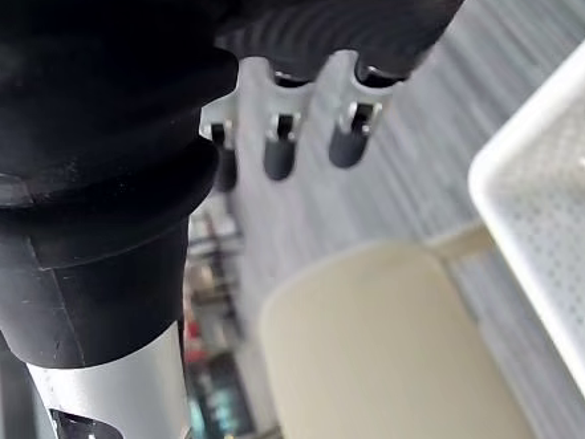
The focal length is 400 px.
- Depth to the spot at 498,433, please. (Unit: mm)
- 348 mm
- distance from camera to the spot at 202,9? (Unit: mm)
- 52 mm
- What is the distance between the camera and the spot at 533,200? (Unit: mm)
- 328 mm
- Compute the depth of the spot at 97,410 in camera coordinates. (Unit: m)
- 0.066 m
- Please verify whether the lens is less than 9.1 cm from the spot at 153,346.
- yes
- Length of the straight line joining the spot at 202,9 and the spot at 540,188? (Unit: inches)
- 13.2 in
